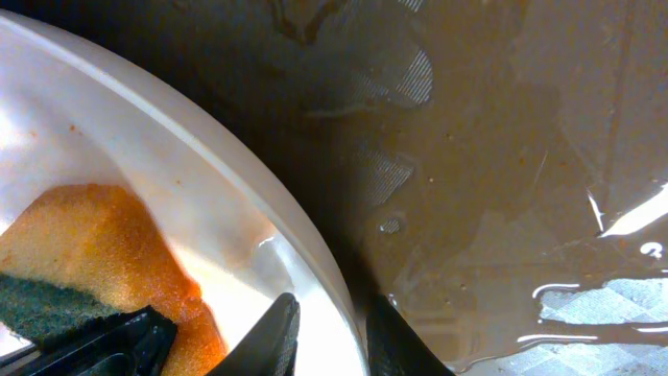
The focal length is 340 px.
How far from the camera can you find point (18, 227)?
3.59 inches

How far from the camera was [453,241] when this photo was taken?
0.261 ft

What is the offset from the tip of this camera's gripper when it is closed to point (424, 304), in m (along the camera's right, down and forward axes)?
(0.026, -0.003, -0.003)

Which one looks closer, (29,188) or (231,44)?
(231,44)

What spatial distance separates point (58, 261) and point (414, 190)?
0.091m

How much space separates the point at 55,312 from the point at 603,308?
0.139 metres

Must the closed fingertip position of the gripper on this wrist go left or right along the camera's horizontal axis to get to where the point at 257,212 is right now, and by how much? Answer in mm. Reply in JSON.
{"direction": "left", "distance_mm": 19}

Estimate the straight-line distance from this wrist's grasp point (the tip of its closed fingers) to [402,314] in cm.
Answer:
2.1

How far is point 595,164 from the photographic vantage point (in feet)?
0.208

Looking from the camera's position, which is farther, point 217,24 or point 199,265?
point 199,265

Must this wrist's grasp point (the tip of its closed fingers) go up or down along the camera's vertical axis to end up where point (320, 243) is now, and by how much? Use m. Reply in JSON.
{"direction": "up", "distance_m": 0.021}

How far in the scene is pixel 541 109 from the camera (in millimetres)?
60

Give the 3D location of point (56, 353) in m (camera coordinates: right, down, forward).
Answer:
(-0.074, 0.045, 0.090)

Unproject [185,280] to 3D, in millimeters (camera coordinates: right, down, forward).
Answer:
(-45, 29, 103)

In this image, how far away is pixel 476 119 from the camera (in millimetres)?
64

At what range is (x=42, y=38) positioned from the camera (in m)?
0.069

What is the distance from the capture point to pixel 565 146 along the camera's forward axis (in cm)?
6.3

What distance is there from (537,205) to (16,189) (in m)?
0.138

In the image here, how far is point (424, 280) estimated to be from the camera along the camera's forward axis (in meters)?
0.088

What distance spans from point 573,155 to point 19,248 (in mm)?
131

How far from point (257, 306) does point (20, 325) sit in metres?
0.062

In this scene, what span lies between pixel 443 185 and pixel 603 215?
0.106 ft

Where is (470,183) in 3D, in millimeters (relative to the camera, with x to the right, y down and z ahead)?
(29, -1, 71)

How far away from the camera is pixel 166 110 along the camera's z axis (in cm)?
7.1

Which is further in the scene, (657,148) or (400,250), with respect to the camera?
(400,250)
